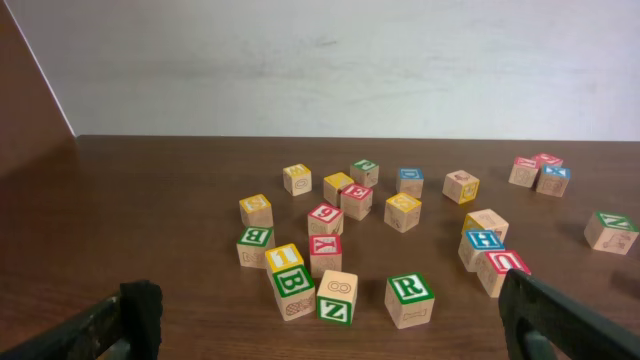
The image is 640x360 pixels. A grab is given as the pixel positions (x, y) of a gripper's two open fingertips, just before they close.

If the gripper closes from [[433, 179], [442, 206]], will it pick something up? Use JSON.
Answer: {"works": false, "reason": "slips"}

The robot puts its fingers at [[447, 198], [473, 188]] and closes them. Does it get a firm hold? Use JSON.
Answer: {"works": true}

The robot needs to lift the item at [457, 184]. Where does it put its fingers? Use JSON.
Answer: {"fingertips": [[447, 202], [485, 192]]}

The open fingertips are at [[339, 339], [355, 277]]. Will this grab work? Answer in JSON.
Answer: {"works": true}

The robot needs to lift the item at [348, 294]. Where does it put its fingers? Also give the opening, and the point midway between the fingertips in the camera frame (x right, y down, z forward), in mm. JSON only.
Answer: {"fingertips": [[336, 340], [362, 279]], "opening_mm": 69, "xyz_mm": [26, 110, 283]}

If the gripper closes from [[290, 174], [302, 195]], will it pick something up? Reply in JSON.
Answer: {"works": true}

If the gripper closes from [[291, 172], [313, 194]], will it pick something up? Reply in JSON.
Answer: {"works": true}

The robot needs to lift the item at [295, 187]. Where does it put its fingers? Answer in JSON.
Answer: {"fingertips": [[280, 189], [314, 179]]}

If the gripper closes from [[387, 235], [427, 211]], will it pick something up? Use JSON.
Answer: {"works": true}

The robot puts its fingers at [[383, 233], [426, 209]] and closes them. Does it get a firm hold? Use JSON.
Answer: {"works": true}

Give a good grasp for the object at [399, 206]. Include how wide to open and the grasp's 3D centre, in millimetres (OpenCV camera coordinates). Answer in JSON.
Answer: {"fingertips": [[380, 229], [424, 210]], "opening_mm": 70, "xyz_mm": [99, 46, 389]}

